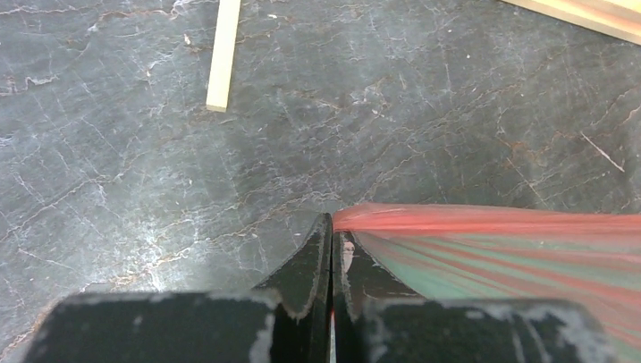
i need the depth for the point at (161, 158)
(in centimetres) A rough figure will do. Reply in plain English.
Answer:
Close to 25 cm.
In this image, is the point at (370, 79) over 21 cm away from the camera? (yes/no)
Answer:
yes
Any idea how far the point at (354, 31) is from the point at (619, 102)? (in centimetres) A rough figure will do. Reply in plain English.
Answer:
Estimated: 28 cm.
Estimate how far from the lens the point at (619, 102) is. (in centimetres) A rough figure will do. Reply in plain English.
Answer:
Maybe 36 cm.
